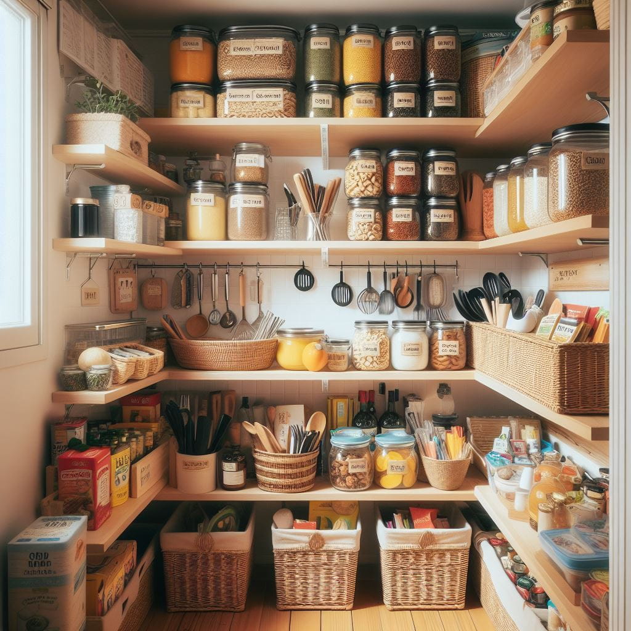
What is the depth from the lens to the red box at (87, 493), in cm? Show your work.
Opposite edges: (91, 447), (91, 530)
Physical span across the view ~ 25.3 cm
Span in pixels = 530 - 447 = 83 px
Focal length ~ 530 px
Depth = focal length * physical span / span in pixels = 530 * 25.3 / 83 = 161.6 cm
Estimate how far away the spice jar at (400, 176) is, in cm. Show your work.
Opposite edges: (403, 149), (403, 197)
Physical span across the view ~ 19.5 cm
Span in pixels = 197 - 149 = 48 px
Depth = focal length * physical span / span in pixels = 530 * 19.5 / 48 = 215.3 cm
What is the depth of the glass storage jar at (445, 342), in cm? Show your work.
Opposite edges: (446, 320), (447, 370)
Physical span across the view ~ 21.0 cm
Span in pixels = sqrt((447 - 446)**2 + (370 - 320)**2) = 50 px
Depth = focal length * physical span / span in pixels = 530 * 21.0 / 50 = 222.6 cm
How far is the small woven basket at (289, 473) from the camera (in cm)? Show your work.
Opposite edges: (254, 467), (317, 467)
Physical span across the view ~ 25.4 cm
Span in pixels = 317 - 254 = 63 px
Depth = focal length * physical span / span in pixels = 530 * 25.4 / 63 = 213.7 cm
